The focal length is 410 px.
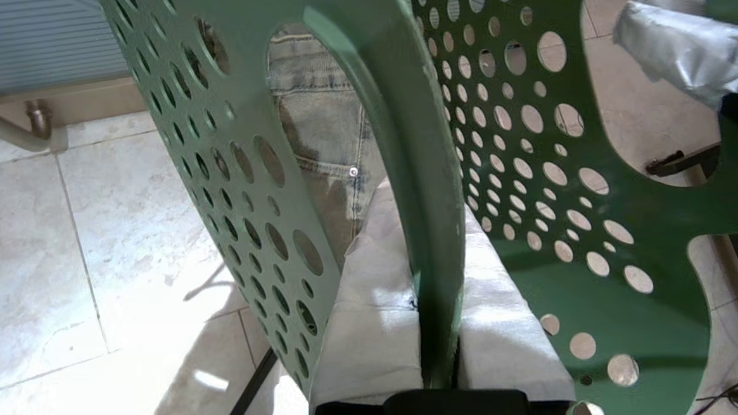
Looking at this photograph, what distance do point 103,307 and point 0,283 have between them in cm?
14.4

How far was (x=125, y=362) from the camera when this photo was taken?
66.6 centimetres

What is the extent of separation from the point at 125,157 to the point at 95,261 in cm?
17.7

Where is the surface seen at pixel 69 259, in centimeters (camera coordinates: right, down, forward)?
(-47.8, 8.2, 65.7)

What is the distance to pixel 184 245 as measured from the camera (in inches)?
27.80

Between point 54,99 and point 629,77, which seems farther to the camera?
point 629,77

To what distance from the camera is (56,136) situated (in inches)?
26.24

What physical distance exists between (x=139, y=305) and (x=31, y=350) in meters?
0.156

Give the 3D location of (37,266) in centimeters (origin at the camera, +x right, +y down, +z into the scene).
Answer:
(-51.7, 9.2, 64.4)

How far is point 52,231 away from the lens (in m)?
0.653

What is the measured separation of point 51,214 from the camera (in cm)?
65.5

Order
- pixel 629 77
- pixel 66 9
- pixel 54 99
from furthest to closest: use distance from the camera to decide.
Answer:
pixel 629 77 > pixel 54 99 > pixel 66 9

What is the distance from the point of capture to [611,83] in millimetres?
978

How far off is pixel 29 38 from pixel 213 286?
0.426 m

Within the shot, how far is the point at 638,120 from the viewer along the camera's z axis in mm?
929

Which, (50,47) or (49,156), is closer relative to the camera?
(50,47)

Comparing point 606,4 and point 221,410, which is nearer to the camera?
point 221,410

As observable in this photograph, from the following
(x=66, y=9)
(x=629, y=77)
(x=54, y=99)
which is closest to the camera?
(x=66, y=9)

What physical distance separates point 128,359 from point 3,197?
1.037 ft

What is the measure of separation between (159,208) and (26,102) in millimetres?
236

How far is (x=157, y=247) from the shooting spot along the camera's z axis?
694mm

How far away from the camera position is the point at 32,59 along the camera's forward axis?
1.767 feet

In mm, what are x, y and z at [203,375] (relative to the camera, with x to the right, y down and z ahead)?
(-281, 286, 694)
